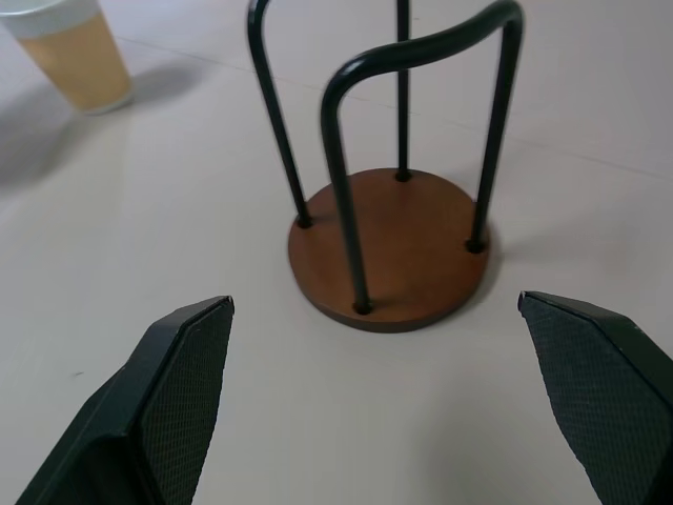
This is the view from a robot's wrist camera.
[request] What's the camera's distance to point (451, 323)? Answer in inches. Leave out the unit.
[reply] 7.5
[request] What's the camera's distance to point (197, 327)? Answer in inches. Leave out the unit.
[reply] 3.1
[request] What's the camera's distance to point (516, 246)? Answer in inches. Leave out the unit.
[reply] 8.4
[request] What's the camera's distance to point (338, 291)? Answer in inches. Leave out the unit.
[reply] 7.9
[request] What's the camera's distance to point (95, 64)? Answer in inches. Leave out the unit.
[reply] 13.2
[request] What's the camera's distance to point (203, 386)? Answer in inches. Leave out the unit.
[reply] 3.1
